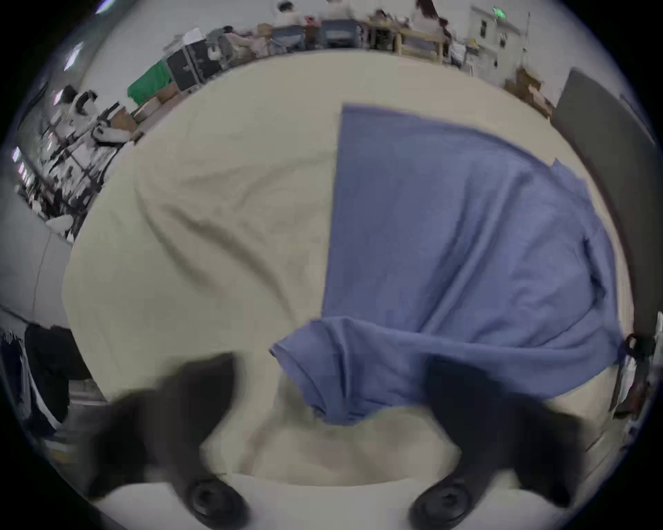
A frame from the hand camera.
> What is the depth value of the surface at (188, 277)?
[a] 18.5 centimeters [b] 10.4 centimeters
a
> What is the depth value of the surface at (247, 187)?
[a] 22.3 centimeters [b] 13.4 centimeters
a
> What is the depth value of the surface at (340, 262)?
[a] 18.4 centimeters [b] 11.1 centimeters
a
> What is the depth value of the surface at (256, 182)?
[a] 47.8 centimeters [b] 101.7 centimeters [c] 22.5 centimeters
c
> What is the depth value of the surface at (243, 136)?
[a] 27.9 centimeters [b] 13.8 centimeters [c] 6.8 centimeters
a
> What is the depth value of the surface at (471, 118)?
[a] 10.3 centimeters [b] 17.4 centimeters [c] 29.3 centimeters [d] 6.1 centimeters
c
